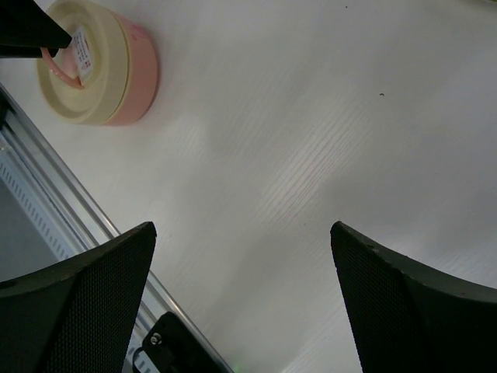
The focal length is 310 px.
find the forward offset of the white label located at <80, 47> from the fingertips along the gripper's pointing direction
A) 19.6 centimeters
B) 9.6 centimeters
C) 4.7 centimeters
A
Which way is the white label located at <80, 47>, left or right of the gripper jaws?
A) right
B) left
B
